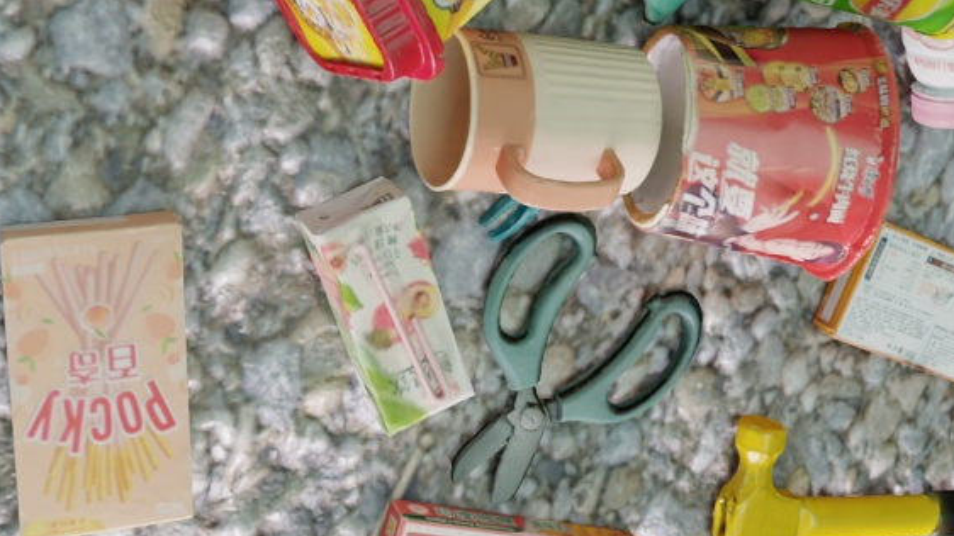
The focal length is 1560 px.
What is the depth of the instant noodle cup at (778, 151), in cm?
81.4
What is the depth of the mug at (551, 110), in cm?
77.5
